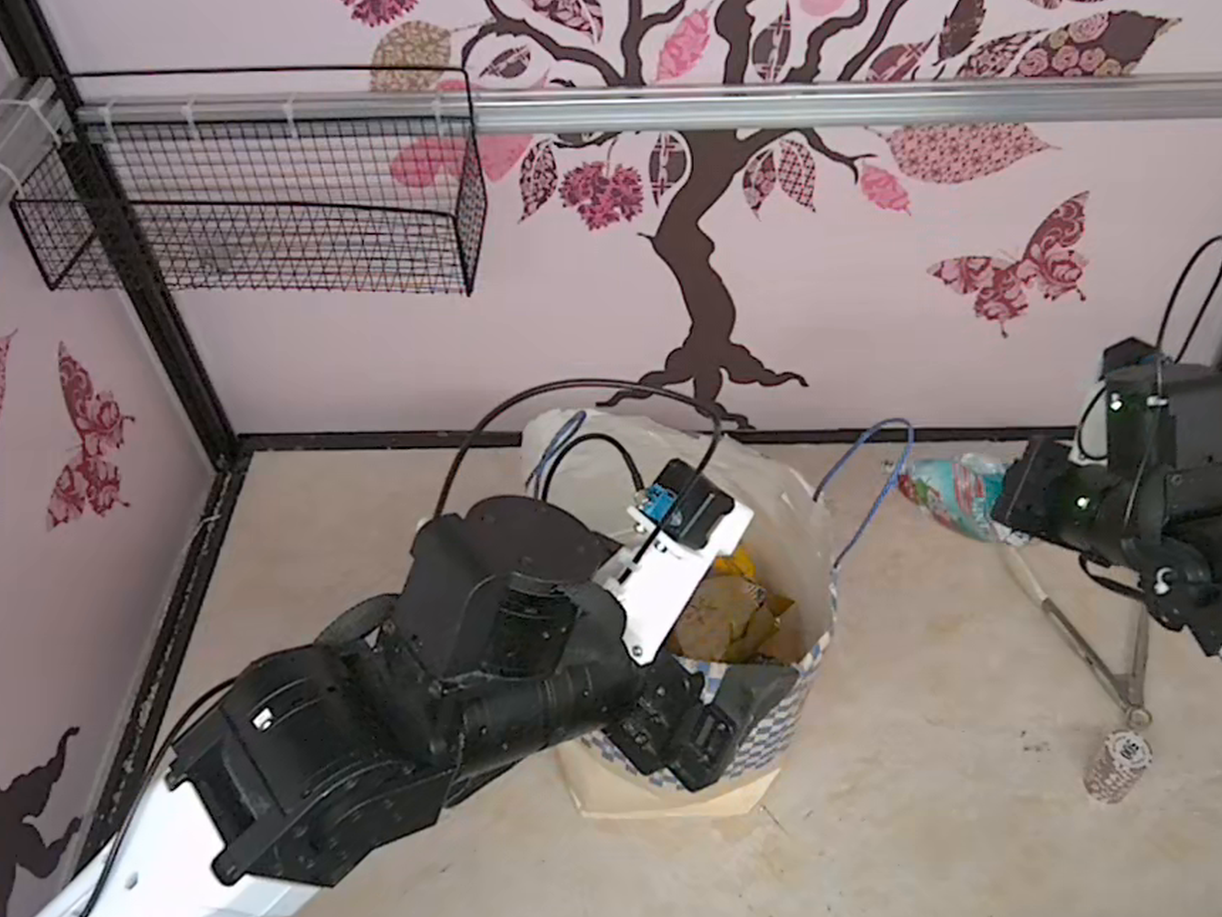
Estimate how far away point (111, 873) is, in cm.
38.6
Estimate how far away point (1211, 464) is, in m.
0.575
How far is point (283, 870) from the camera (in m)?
0.387
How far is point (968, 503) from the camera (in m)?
0.804
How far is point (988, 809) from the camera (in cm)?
94.9
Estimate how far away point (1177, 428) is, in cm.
56.6
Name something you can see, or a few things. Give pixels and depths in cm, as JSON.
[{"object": "small clear wrapped candy", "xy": [1126, 754], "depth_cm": 90.2}]
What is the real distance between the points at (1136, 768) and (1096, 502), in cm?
36.0
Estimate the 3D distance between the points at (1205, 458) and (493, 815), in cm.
66.5
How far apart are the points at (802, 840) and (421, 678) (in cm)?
60.3
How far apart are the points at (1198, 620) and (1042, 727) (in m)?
0.465
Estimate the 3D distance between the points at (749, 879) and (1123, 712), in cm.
39.8
